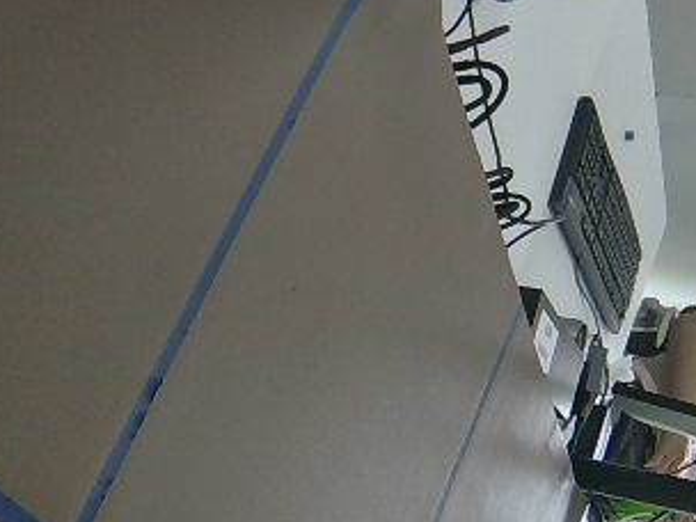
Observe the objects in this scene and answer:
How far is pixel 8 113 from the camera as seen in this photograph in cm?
36.8

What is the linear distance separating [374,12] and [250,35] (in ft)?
0.406

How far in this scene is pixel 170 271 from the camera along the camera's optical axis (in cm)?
46.4

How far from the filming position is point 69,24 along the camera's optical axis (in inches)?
15.33

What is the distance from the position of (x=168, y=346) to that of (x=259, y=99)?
126 mm

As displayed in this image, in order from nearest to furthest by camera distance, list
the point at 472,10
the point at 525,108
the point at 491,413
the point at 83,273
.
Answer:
the point at 83,273 < the point at 491,413 < the point at 472,10 < the point at 525,108

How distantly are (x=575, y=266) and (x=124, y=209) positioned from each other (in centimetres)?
107.3

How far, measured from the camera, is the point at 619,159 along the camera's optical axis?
1534 mm

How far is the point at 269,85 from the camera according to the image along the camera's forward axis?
1.692 ft

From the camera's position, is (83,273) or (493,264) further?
(493,264)

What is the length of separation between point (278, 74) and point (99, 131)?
0.132 m

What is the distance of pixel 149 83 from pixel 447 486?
48.8 cm

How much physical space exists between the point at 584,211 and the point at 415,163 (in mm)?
726

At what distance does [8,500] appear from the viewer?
391 mm

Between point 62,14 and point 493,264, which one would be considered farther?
point 493,264

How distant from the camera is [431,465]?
78.9 centimetres

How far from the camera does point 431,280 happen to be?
733mm

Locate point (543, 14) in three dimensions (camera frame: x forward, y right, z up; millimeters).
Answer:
(1161, 201, 254)

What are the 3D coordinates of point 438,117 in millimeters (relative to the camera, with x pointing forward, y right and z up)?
(699, 57, 91)

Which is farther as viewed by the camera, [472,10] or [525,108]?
[525,108]

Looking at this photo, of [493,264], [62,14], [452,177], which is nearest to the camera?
[62,14]

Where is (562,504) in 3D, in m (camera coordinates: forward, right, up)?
(1.157, 0.230, -0.263)

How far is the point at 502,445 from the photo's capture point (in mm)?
934
